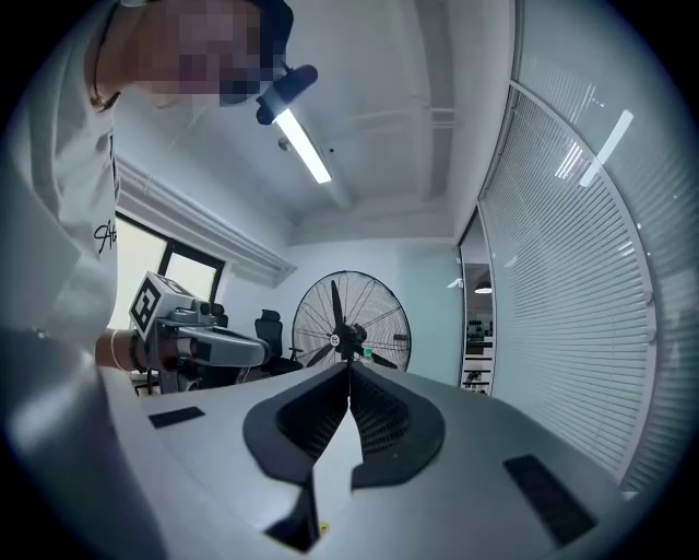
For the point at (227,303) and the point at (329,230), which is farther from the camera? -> the point at (329,230)
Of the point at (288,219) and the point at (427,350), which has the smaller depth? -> the point at (427,350)
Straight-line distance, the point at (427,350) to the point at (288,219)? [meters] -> roughly 3.46 meters
